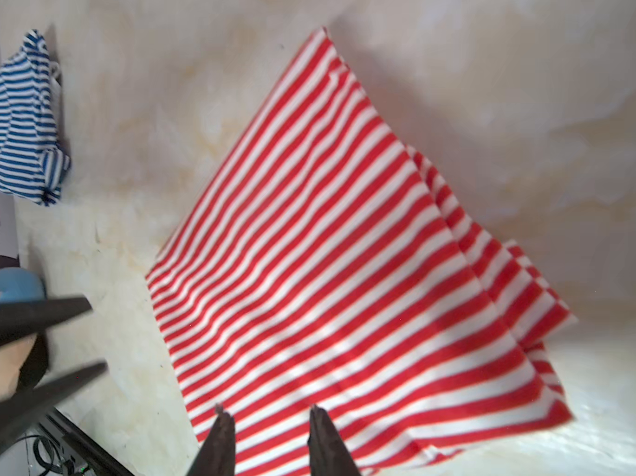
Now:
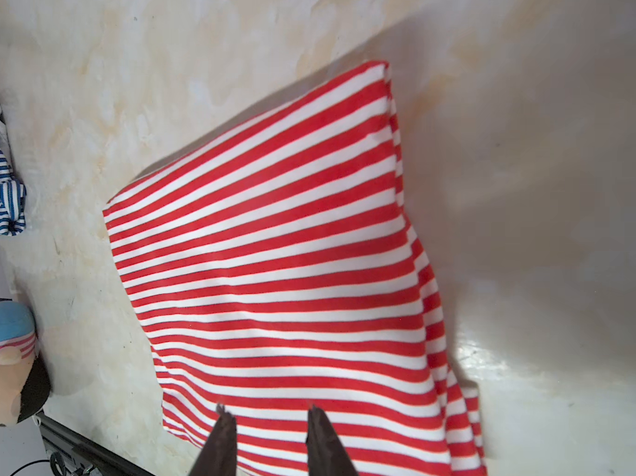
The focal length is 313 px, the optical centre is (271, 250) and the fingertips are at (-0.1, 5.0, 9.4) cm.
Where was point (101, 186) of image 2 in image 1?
[178, 199]
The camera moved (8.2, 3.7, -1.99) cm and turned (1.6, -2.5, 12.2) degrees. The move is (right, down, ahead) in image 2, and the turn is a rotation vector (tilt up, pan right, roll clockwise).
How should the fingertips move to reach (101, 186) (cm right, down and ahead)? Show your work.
In image 1: (178, 199)
Lens distortion: small
With the camera's turn undone = (178, 199) rotated by (-1.6, 2.5, -12.2) degrees = (185, 227)
Parallax in x = 185 - 101 = 84 px
Pixels from centre = 185 - 271 = -86 px
Depth = (focal length × move right - pixels from centre × move ahead) / parallax = (313 × 8.2 - (-86) × (-1.99)) / 84 = (2566.6 - 171.14) / 84 = 2395.46 / 84 = 28.5 cm
Right of the camera ≈ -15.4 cm
Down from the camera ≈ -5.5 cm
From the fingertips = (right, down, depth) - fingertips = (-15.4, -5.5, 28.5) - (-0.1, 5.0, 9.4) = (-15.3, -10.5, 19.1) cm
If I closed now, would that point be between the fingertips? no
